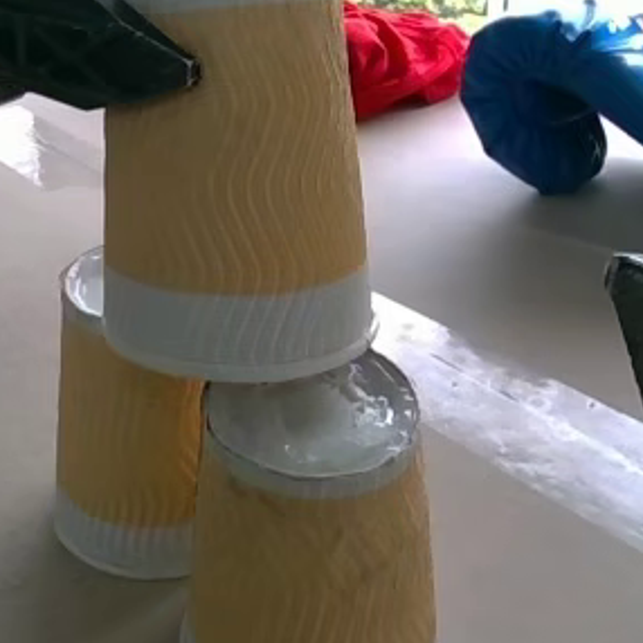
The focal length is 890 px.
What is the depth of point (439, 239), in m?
0.46
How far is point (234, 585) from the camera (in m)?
0.20
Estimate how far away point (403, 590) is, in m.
0.20
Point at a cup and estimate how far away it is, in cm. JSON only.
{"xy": [311, 632], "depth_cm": 19.6}
